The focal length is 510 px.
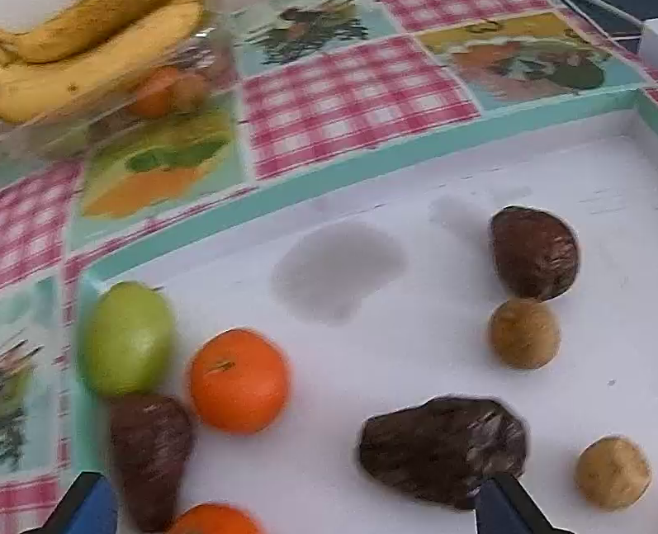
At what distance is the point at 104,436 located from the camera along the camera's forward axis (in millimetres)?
187

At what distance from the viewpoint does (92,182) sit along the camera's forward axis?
304 millimetres

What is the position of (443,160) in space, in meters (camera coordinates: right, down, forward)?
(0.053, -0.050, 0.226)

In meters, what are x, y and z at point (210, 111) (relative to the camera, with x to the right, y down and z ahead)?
(-0.076, -0.105, 0.319)

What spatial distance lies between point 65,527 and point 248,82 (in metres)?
0.31

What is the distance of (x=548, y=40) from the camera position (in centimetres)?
29.9

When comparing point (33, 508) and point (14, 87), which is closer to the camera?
point (33, 508)

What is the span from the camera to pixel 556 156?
0.23m

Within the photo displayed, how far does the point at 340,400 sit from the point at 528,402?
71mm

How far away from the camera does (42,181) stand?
1.089ft

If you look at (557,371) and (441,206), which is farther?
(441,206)

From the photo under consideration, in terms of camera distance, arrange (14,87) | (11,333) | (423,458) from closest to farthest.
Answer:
(423,458)
(11,333)
(14,87)

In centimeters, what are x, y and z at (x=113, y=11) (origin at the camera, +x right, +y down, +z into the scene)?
(-14.1, -18.1, 29.4)

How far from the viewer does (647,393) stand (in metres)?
0.16

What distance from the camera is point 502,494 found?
0.09 meters

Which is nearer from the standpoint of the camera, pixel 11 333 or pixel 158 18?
pixel 11 333

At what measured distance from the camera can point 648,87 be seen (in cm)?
24.5

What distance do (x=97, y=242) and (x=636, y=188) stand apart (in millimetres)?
284

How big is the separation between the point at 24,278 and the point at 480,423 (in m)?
0.27

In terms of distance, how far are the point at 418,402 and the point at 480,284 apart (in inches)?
2.20

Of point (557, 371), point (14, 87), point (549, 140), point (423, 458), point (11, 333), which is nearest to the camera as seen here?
point (423, 458)

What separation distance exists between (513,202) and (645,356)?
0.09 metres

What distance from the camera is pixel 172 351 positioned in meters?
0.21
